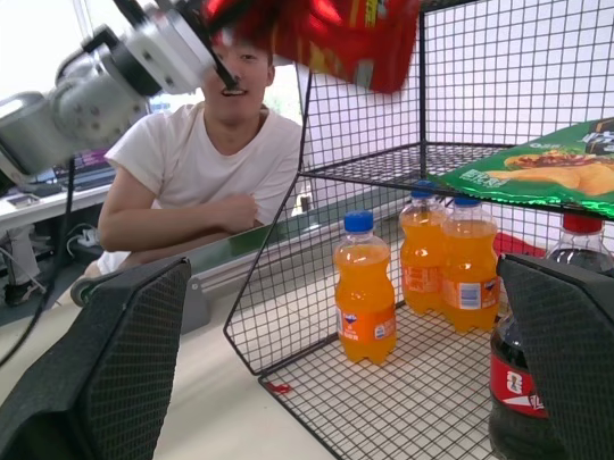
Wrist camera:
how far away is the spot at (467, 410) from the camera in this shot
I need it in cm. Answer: 38.5 cm, roughly.
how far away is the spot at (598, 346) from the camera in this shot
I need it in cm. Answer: 6.9 cm, roughly.
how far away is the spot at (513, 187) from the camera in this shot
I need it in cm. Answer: 25.4 cm, roughly.
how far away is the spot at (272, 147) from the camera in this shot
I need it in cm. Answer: 102.7 cm, roughly.
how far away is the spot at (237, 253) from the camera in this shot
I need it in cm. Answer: 62.0 cm, roughly.
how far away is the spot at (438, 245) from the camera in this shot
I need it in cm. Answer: 49.8 cm, roughly.
